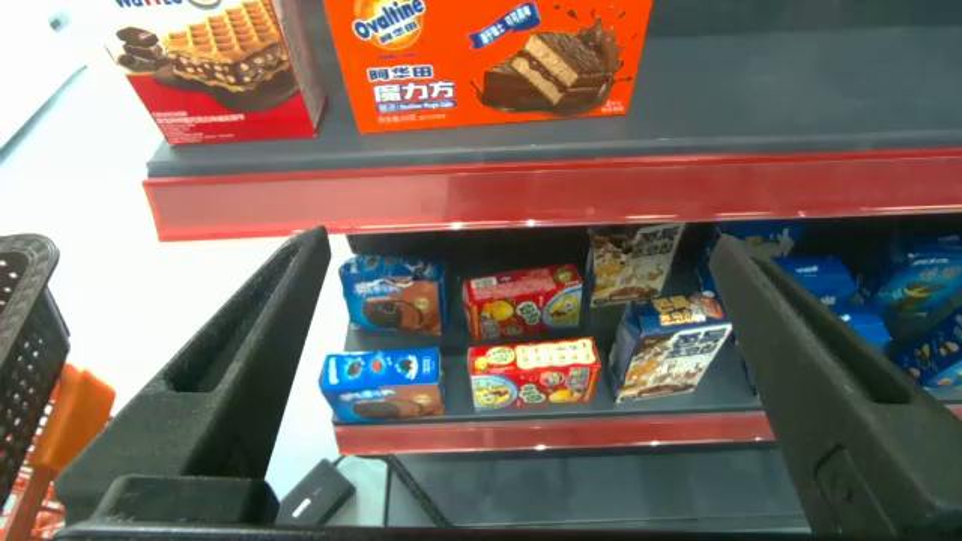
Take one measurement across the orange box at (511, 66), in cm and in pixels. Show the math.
True size ≈ 15.8 cm
Opposite edges: (341, 66), (638, 66)
Size in pixels = 638 - 341 = 297 px
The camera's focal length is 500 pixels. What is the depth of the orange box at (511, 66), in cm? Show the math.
Depth = focal length × true size / size in pixels = 500 × 15.8 / 297 = 26.6 cm
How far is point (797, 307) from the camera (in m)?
0.10
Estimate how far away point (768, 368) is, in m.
0.10
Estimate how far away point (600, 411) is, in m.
0.60
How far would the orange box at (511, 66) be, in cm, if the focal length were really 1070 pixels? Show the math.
Depth = focal length × true size / size in pixels = 1070 × 15.8 / 297 = 56.9 cm
